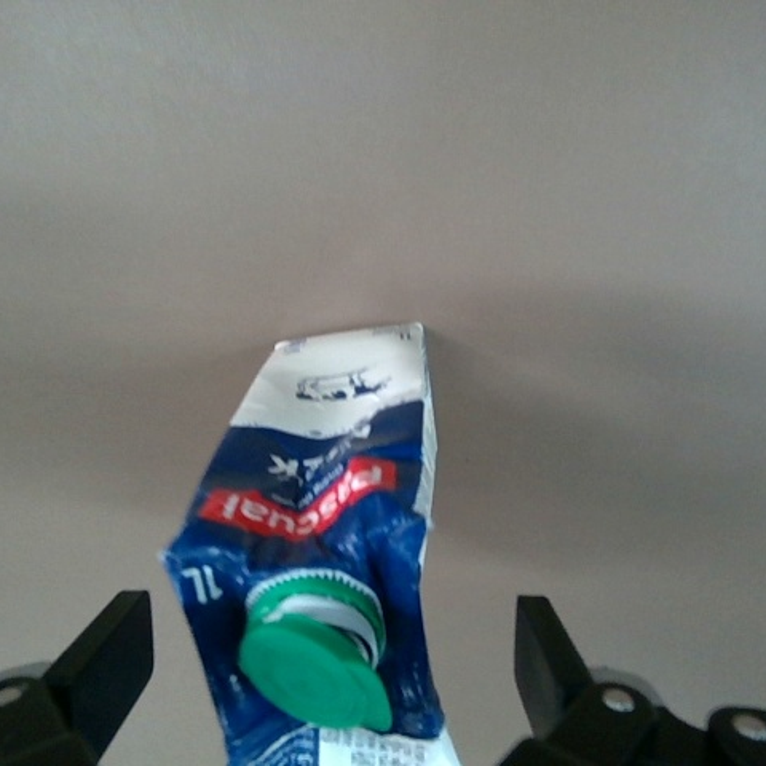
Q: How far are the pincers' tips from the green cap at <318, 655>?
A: 0.036 m
